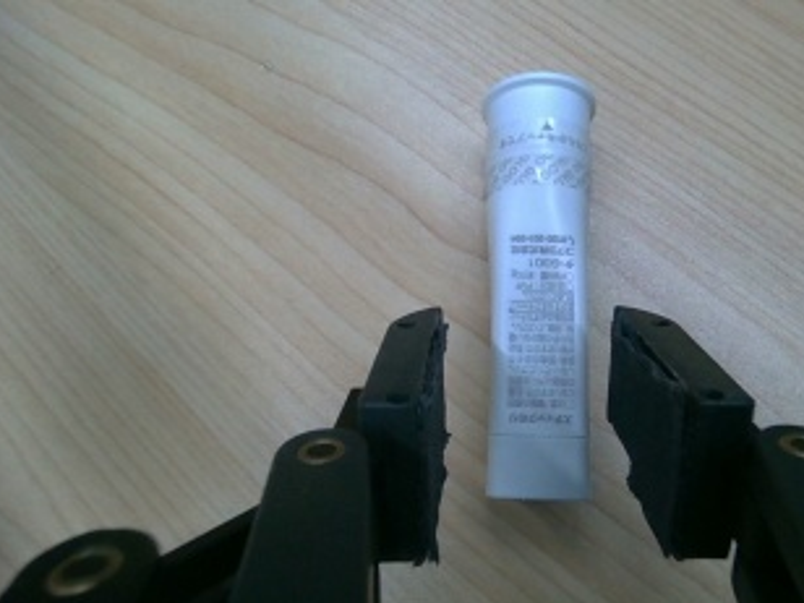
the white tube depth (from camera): 12.0 centimeters
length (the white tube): 8.7 centimeters
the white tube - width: 1.9 centimeters
